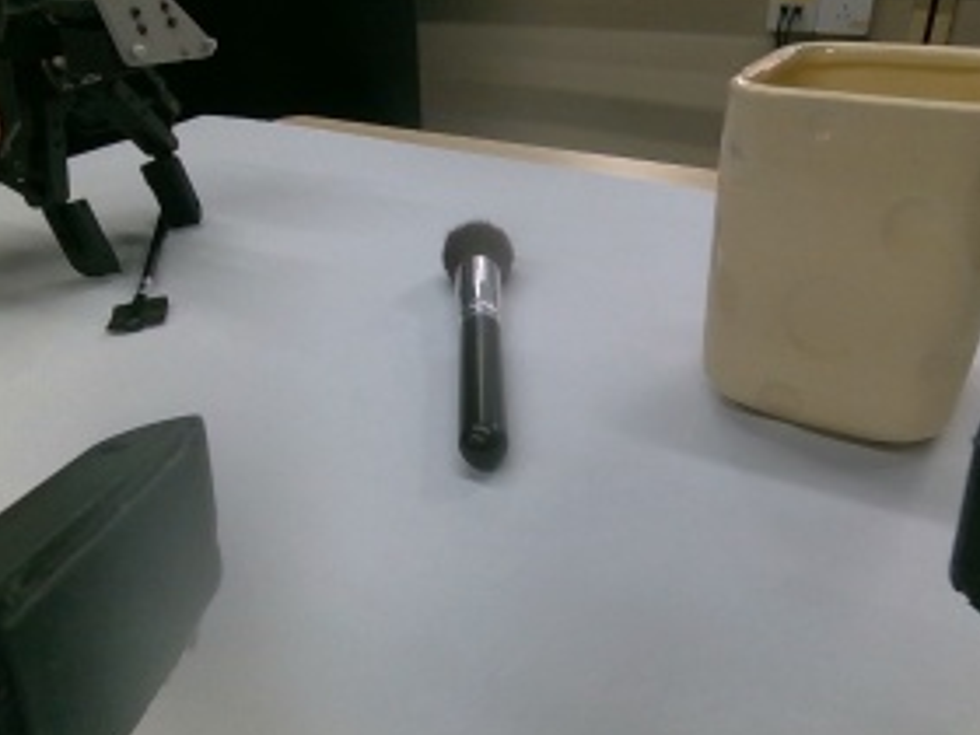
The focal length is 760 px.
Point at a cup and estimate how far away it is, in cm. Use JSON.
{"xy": [883, 138], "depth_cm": 19.5}
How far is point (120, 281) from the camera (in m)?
0.39
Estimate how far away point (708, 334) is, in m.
0.26
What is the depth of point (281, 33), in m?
1.26
